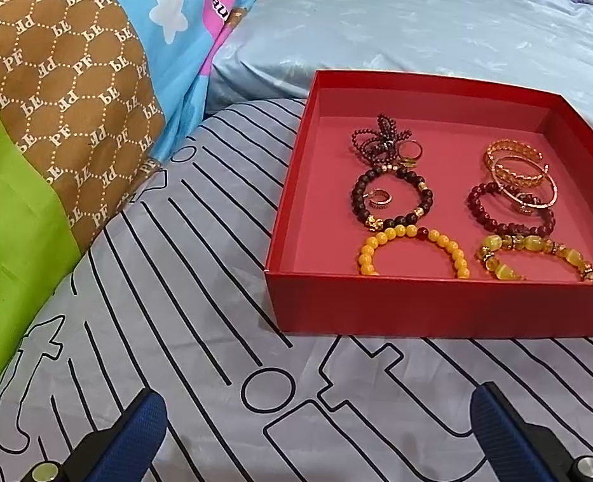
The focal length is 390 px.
Relative to the camera, the point at (x=416, y=289) sits at a depth of 16 cm.
From the camera's viewpoint, the closer of the point at (x=75, y=330) and the point at (x=373, y=388) is the point at (x=373, y=388).
In this image, the depth of the point at (x=349, y=18) is roughly 50 cm.
The point at (x=408, y=126) lies at roughly 34 cm from the camera.
The scene depth at the point at (x=436, y=231) is 24 cm.
The photo places the point at (x=459, y=199) at a depth of 26 cm.
In the real scene, the point at (x=416, y=289) and the point at (x=436, y=231) are separated by 10 cm, point to point.
